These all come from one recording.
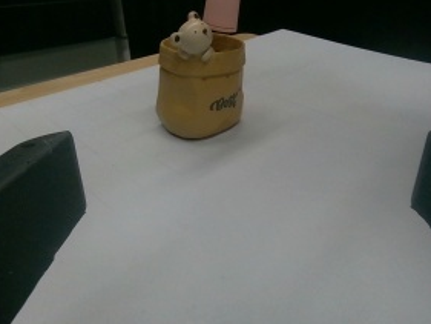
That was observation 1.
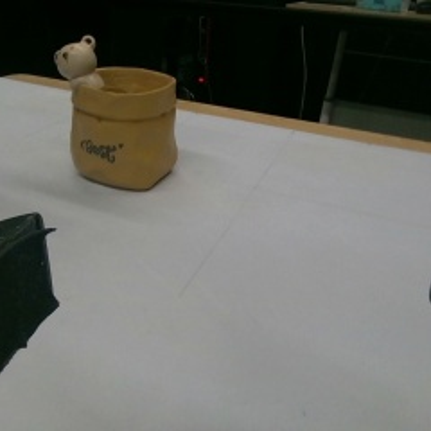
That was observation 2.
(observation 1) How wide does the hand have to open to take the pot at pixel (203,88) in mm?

About 74 mm.

